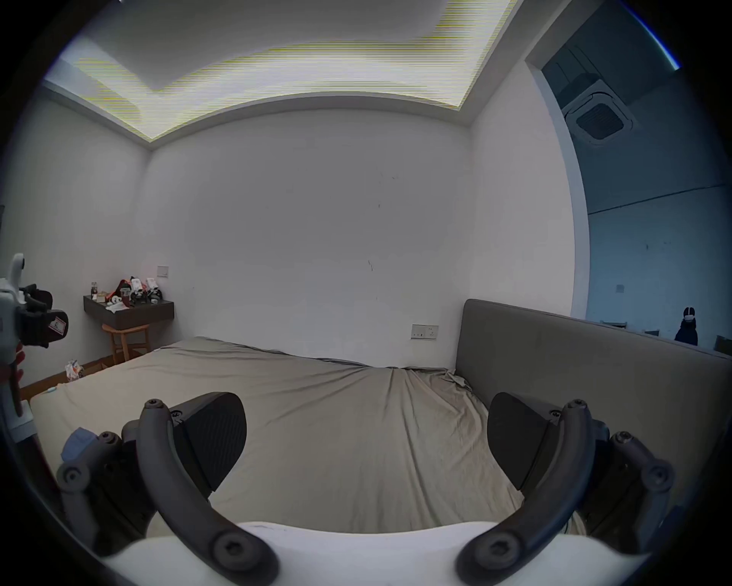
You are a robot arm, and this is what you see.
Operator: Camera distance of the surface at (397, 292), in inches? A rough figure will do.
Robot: 53
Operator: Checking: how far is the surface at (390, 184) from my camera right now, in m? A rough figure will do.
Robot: 1.30
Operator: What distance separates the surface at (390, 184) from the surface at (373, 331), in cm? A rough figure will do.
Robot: 96
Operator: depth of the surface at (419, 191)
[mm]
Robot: 1302
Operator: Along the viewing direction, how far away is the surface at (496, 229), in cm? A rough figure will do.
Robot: 107
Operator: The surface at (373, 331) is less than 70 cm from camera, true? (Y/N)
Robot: N
